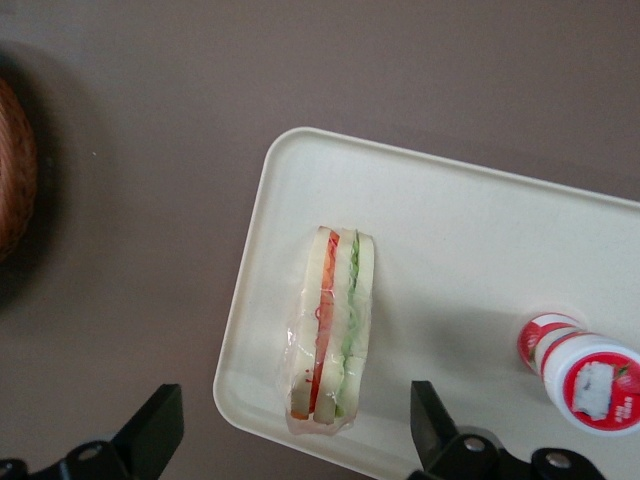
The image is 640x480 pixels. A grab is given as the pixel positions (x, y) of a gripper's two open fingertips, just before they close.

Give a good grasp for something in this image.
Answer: [[279, 343], [389, 342]]

